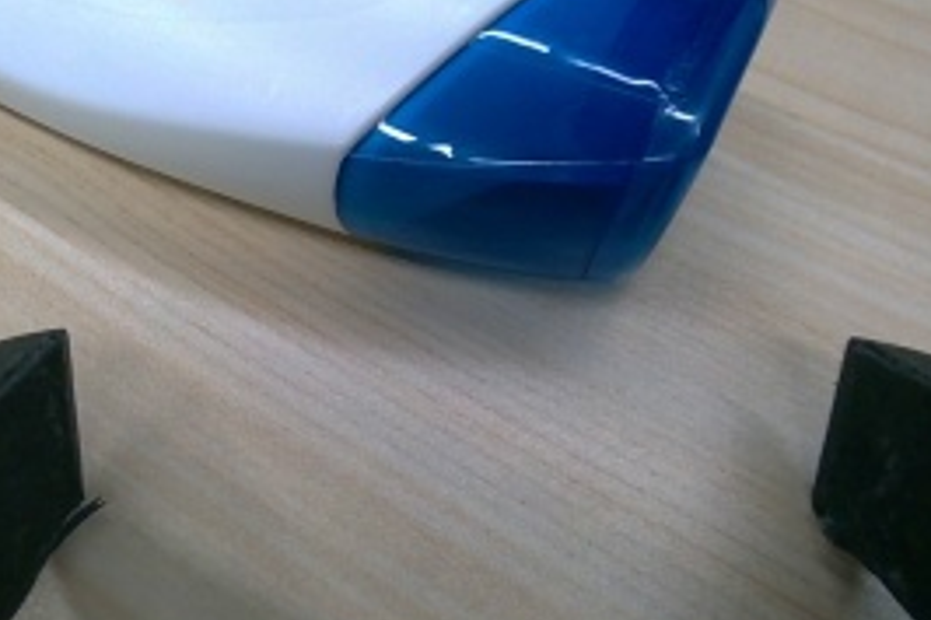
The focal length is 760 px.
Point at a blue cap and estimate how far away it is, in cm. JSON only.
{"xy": [523, 169], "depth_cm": 8.9}
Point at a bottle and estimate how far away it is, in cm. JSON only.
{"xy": [418, 61], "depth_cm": 8.9}
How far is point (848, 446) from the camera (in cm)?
7.8
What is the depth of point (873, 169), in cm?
11.9
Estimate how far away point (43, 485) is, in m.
0.074
